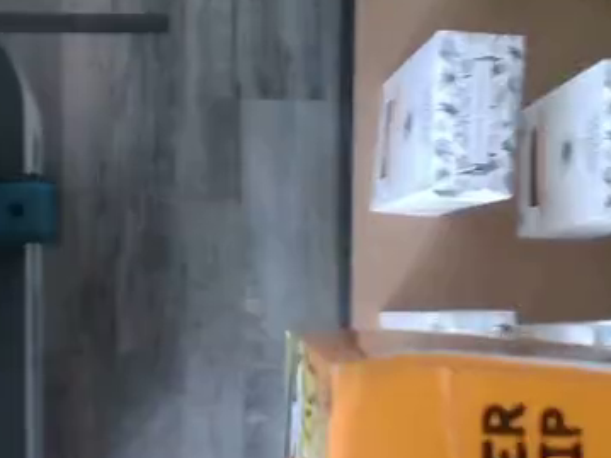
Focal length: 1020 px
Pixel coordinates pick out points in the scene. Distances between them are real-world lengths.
What is the direct line distance between the point at (96,154) and the point at (307,77)? Tell me briefly.
=> About 8.9in, straight-line.
Find the distance between the point at (119,276) and the camera. Tell me briefly.
=> Maybe 39.2in.
Tell me how far into the scene the point at (196,317) sits, measured from the camera. Answer in a sentence.
=> I'd say 39.5in.
Given 20in, is the point at (106,424) nearer the camera than that?
=> no
What's the camera's distance to the point at (96,154)? Answer in a sentence.
=> Its depth is about 39.4in.
What's the range from the camera to the point at (307,77)? Answer in a sentence.
=> Its depth is about 41.2in.
Camera-to-point at (96,106) range? Tell me briefly.
=> Maybe 39.6in.
What's the depth to the point at (137,177)? Tell me briefly.
=> 39.6in.
